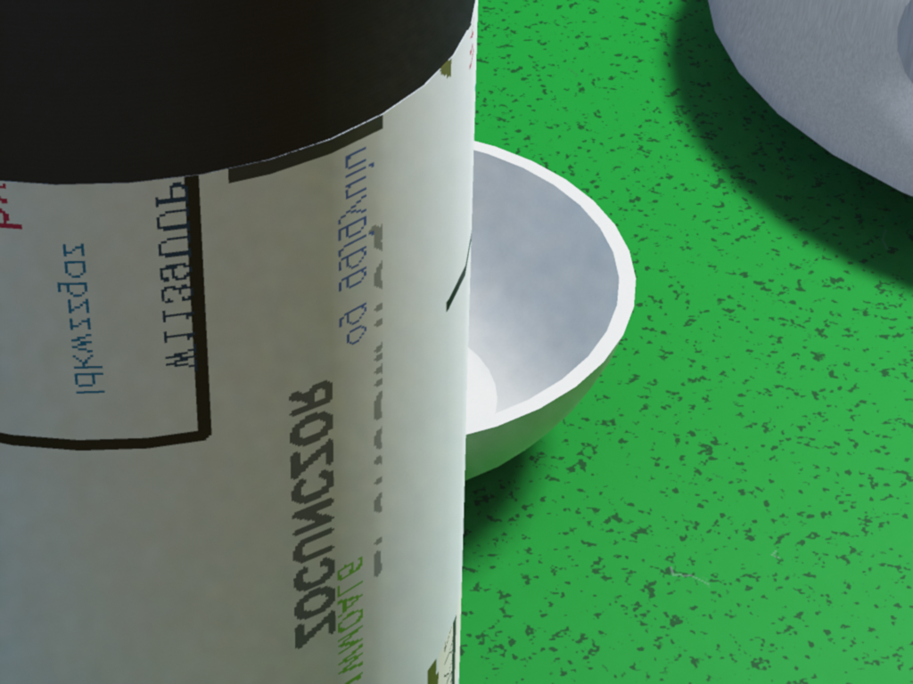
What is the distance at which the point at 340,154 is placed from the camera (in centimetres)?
27.2

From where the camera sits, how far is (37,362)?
0.903 ft

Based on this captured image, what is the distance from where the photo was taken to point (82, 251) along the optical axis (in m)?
0.266

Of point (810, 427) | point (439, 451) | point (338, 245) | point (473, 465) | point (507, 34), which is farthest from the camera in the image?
point (507, 34)

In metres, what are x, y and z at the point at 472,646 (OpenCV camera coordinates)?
(0.003, 0.053, 0.430)

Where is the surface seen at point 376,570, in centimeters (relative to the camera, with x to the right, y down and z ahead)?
(-1.0, 2.9, 31.3)

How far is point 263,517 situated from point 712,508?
180mm

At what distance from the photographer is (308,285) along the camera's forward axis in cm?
27.9

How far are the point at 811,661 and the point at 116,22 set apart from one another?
22.0cm

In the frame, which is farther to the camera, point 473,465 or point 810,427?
point 810,427

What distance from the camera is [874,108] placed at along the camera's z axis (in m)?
0.555

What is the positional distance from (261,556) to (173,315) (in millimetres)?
39

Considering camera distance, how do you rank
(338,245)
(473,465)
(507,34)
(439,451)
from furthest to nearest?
(507,34) → (473,465) → (439,451) → (338,245)

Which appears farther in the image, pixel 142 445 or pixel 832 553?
pixel 832 553

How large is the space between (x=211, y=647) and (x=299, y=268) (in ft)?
0.178

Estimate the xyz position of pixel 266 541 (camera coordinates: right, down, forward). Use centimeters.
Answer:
(-2.3, 2.4, 29.7)

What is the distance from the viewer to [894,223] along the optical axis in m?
0.538

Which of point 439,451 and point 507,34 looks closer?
point 439,451

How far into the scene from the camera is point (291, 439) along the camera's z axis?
0.951 ft

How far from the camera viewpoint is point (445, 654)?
343mm

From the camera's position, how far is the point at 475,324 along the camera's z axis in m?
0.494

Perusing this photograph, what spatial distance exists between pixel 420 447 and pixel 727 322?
20.7 cm
